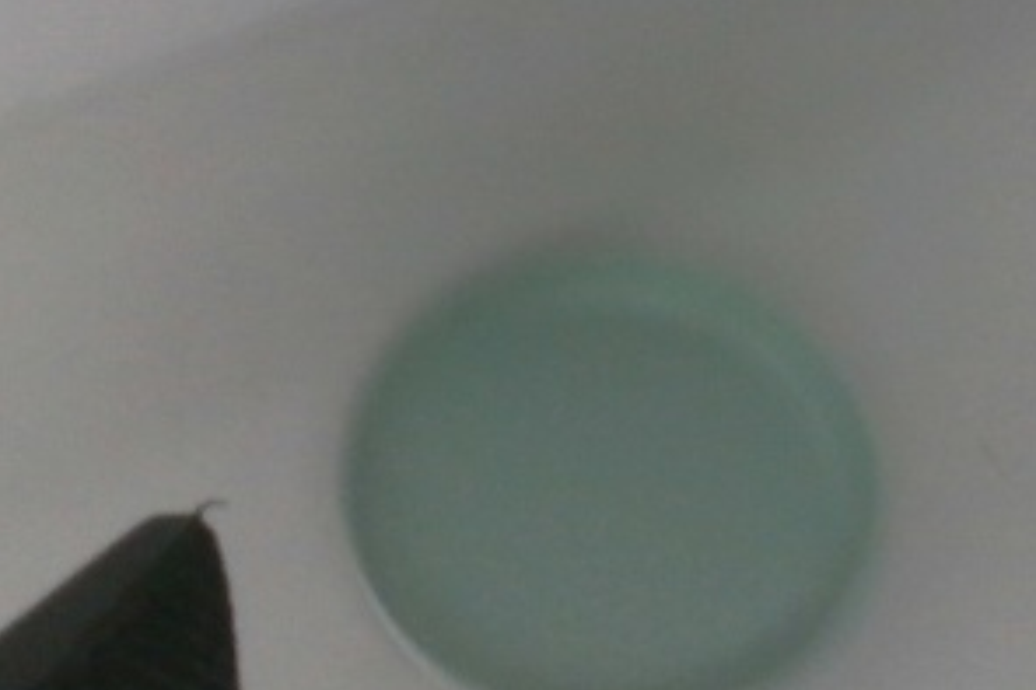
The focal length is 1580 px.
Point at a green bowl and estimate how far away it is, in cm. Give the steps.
Location: (610, 481)
Opposite edges: (344, 486), (876, 486)
Span in pixels = 876 − 344 = 532 px
Physical span ≈ 19.0 cm
Depth = focal length × physical span ÷ span in pixels = 1580 × 19.0 ÷ 532 = 56.4 cm
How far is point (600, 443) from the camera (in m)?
0.582
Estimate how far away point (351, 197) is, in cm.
65.6
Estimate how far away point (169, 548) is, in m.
0.108
